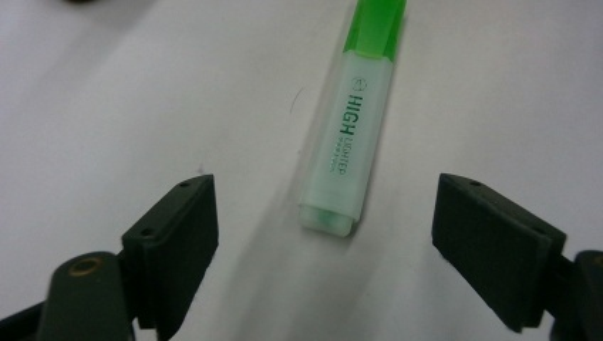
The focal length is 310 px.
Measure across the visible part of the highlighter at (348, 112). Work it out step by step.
Real size ≈ 2.3 cm
Edge pixels: (329, 108), (382, 120)
Apparent size = √((382 − 329)² + (120 − 108)²) = 54 px
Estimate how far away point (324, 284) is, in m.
0.121
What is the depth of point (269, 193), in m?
0.134
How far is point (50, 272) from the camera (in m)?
0.128
